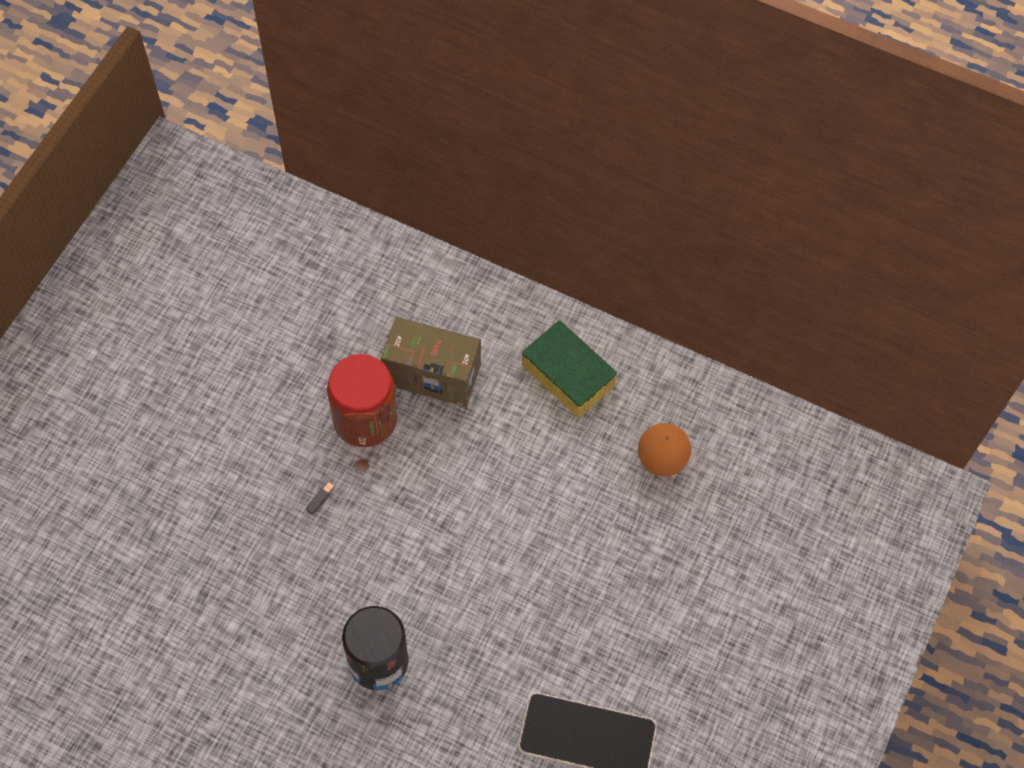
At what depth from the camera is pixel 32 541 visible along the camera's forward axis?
6.937 ft

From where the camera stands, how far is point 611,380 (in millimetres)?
2192

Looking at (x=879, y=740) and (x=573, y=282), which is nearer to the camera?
(x=879, y=740)

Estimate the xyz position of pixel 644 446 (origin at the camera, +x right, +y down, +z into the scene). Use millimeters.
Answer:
(169, 80, 2130)

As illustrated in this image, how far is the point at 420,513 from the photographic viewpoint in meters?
2.14

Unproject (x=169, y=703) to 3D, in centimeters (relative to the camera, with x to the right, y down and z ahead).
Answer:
(-41.6, 38.8, 202.7)

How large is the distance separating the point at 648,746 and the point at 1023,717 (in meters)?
1.05

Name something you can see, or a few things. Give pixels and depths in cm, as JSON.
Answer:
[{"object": "jar", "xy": [362, 400], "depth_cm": 208.0}, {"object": "sponge", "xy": [568, 368], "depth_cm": 219.0}]

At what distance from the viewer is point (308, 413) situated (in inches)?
86.55

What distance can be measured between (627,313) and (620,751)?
102.5 centimetres

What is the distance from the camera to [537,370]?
2.20m

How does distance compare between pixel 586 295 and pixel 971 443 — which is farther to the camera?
pixel 586 295

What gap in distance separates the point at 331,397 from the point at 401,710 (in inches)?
15.63

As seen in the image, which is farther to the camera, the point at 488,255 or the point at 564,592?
the point at 488,255

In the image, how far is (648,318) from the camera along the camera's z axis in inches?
111.76

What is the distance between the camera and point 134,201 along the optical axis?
91.95 inches

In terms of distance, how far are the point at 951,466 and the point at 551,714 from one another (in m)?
0.62

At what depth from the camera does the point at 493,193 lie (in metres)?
2.73
